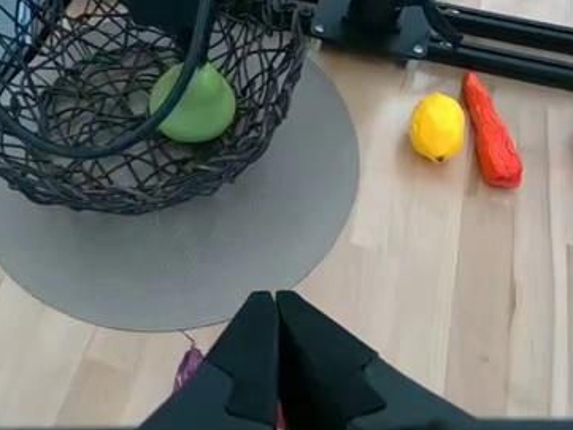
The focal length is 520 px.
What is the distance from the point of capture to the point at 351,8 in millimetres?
572

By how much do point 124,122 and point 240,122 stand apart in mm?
118

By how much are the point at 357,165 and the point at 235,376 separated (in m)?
0.457

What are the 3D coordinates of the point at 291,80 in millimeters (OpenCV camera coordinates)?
(2, -108, 414)

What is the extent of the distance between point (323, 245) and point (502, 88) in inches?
11.12

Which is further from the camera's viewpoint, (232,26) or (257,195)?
(232,26)

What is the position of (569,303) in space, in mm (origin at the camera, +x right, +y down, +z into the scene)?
(240, 77, 463)

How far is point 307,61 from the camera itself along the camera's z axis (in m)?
0.574

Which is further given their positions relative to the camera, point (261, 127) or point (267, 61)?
point (267, 61)

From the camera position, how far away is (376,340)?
0.427 meters

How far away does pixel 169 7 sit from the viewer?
32.6cm

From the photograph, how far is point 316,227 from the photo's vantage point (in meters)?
0.472

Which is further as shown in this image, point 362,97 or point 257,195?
point 362,97

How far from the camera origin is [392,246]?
0.472 metres

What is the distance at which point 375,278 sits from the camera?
45.5 cm

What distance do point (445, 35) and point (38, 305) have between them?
0.489 metres

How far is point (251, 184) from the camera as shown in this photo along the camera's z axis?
0.487m
